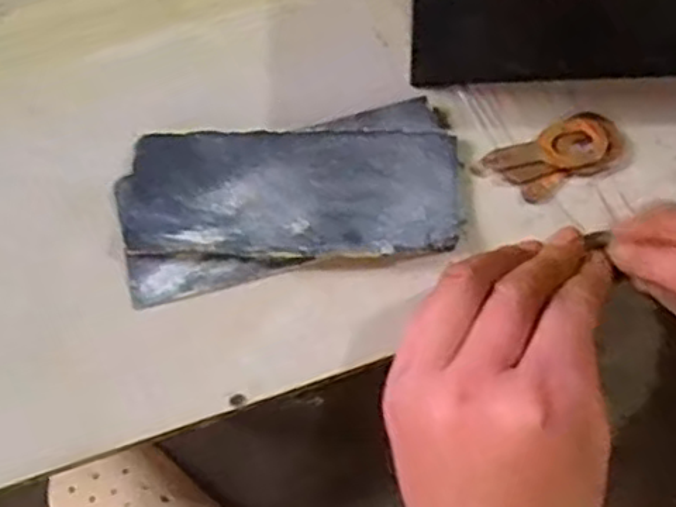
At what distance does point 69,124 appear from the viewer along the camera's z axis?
35.6 cm

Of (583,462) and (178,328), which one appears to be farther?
(178,328)

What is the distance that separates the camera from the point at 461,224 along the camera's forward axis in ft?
1.091

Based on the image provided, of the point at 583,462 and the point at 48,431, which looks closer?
the point at 583,462

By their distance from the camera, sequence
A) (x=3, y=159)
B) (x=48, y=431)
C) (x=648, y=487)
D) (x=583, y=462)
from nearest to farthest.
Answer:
(x=583, y=462)
(x=48, y=431)
(x=3, y=159)
(x=648, y=487)

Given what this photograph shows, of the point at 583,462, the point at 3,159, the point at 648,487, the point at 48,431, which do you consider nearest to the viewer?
the point at 583,462

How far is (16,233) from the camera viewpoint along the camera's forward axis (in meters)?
0.337

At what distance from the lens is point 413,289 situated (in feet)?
1.076

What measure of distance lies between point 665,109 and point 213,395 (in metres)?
0.221

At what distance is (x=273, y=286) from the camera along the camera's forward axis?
32.9 centimetres

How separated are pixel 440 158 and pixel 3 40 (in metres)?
0.204

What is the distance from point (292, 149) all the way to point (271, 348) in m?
0.084

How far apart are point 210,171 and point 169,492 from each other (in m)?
0.420

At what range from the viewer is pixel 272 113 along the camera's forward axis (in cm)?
35.4

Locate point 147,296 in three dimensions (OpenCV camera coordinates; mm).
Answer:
(-77, 17, 332)

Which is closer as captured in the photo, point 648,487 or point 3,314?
point 3,314

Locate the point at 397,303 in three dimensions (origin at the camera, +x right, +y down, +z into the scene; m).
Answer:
(0.024, 0.020, 0.327)

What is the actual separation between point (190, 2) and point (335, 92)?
8.2 centimetres

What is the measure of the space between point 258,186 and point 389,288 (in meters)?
0.069

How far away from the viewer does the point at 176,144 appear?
0.350 metres

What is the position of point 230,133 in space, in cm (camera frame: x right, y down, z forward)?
(-4.6, -5.1, 35.1)

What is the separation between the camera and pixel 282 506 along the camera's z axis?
0.755 meters

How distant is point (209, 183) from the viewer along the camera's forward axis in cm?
34.1
